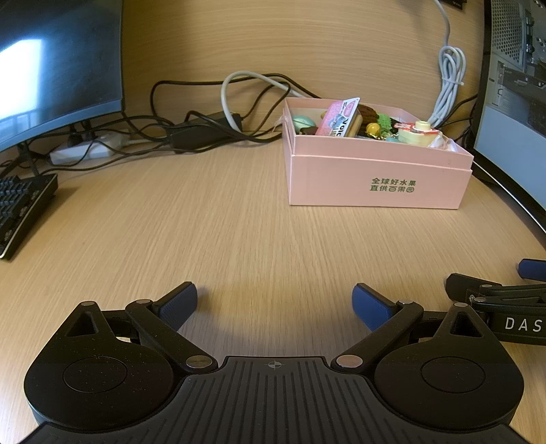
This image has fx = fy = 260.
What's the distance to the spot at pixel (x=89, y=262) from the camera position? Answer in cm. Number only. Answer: 17.5
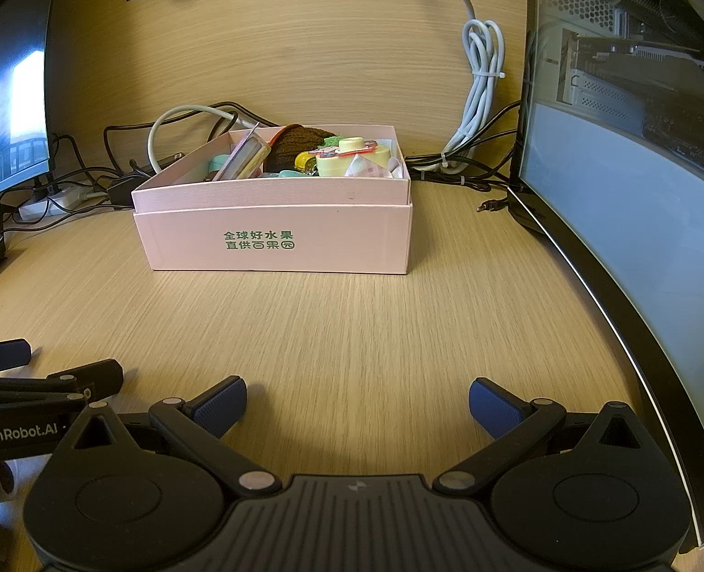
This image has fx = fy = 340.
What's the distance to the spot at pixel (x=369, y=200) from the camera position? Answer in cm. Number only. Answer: 19.9
